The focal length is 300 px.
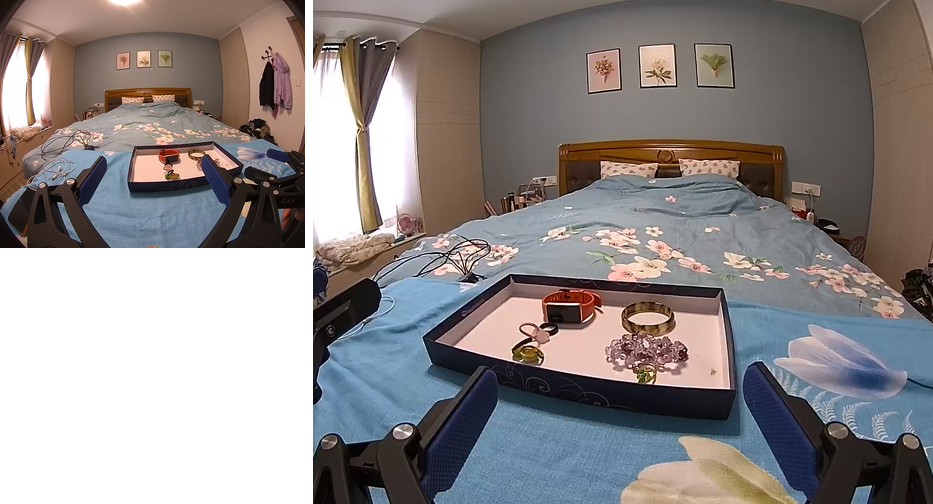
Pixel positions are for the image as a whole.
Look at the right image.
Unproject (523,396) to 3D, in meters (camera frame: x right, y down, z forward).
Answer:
(-0.086, 0.121, 0.228)

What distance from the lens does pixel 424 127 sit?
2011 mm

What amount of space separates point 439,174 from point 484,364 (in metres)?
2.641

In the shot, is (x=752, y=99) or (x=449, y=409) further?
(x=752, y=99)

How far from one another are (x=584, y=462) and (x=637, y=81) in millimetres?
2531

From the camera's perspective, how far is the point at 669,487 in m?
0.144

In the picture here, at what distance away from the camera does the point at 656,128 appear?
2262 mm

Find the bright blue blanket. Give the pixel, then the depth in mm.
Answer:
(568, 461), 166 mm

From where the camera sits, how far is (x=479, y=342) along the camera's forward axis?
305mm

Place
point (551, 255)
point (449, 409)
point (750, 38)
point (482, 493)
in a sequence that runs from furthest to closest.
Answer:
1. point (750, 38)
2. point (551, 255)
3. point (482, 493)
4. point (449, 409)

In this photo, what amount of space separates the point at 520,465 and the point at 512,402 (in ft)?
0.222

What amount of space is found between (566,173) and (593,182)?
0.419m

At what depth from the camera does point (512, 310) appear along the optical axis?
37.6 cm

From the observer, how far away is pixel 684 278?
0.631m

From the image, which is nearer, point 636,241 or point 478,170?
point 636,241

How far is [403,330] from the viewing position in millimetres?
313

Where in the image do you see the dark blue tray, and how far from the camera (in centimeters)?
[714, 345], 29.3 centimeters

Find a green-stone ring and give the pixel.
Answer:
[645,375]

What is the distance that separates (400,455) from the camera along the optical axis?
4.5 cm

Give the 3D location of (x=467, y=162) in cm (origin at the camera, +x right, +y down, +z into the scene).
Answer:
(-148.9, -90.6, 258.9)
